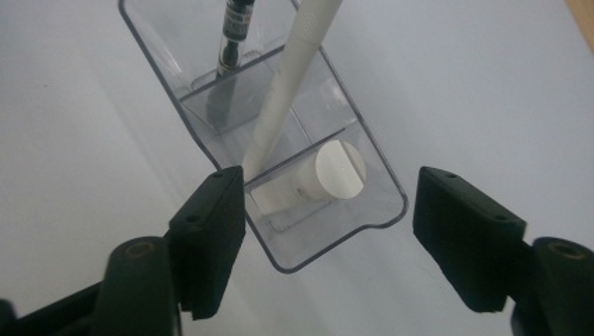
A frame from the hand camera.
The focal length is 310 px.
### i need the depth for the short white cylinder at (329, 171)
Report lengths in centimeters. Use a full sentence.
In camera coordinates, the short white cylinder at (329, 171) has a depth of 13.8 cm.

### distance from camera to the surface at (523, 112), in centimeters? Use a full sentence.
Seen from the camera, the surface at (523, 112) lies at a depth of 24.4 cm.

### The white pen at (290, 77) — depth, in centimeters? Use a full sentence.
In this image, the depth of the white pen at (290, 77) is roughly 12.8 cm.

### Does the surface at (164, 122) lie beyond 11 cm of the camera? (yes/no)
Yes

